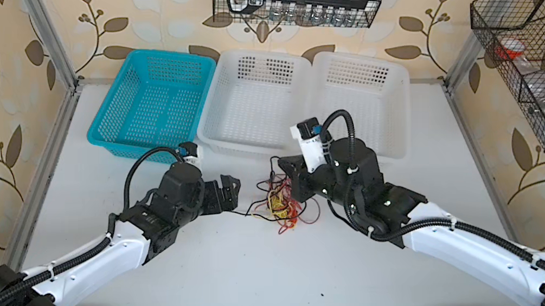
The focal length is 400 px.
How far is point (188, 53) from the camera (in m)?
1.19
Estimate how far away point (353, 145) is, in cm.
57.5
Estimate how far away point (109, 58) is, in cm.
119.7
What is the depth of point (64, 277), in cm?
47.4
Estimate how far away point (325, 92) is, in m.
1.19
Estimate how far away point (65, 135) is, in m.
1.12
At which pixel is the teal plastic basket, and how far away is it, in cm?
(158, 102), 117.6 cm
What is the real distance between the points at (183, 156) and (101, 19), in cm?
54.7
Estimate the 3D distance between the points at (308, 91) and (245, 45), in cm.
23.6
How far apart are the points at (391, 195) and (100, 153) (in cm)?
71.9
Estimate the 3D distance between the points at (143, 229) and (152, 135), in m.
0.52
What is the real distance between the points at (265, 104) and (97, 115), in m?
0.47
